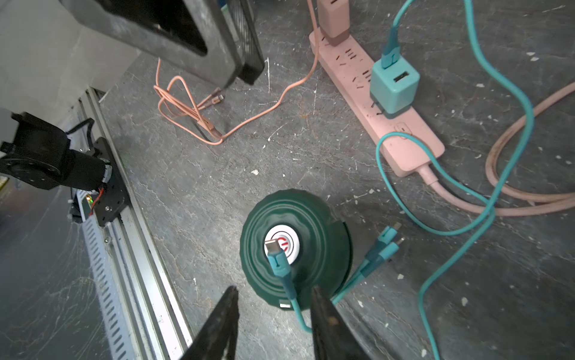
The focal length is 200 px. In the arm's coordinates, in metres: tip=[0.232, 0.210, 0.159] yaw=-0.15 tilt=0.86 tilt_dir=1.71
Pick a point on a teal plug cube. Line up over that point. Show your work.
Teal plug cube: at (393, 83)
Going straight down, the gripper lands at: (292, 288)
Error right in the image ≈ 0.089 m
Error up in the image ≈ 0.157 m
Image right, in the arm's axes = (cos(yaw), sin(yaw)) = (cos(-0.15), sin(-0.15)) = (0.989, -0.149)
Image up, in the arm's axes = (-sin(yaw), cos(yaw)) = (0.149, 0.989)
Move = error right · image right + error up · image up = 0.089 · (0.989, -0.149) + 0.157 · (0.149, 0.989) = (0.111, 0.142) m
Goal = tip + move = (0.232, 0.210) + (0.111, 0.142) = (0.343, 0.352) m
Length of the move = √(0.111² + 0.142²) = 0.180 m
Lined up already (within 0.02 m)? 0.180 ≥ 0.02, so no
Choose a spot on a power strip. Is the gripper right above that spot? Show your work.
Power strip: at (361, 96)
Going straight down, the gripper lands at: (292, 288)
Error right in the image ≈ 0.066 m
Error up in the image ≈ 0.185 m
Image right, in the arm's axes = (cos(yaw), sin(yaw)) = (cos(-0.15), sin(-0.15)) = (0.989, -0.149)
Image up, in the arm's axes = (-sin(yaw), cos(yaw)) = (0.149, 0.989)
Move = error right · image right + error up · image up = 0.066 · (0.989, -0.149) + 0.185 · (0.149, 0.989) = (0.093, 0.173) m
Goal = tip + move = (0.232, 0.210) + (0.093, 0.173) = (0.325, 0.383) m
Length of the move = √(0.093² + 0.173²) = 0.196 m
Lined up (within 0.02 m)? 0.196 ≥ 0.02, so no
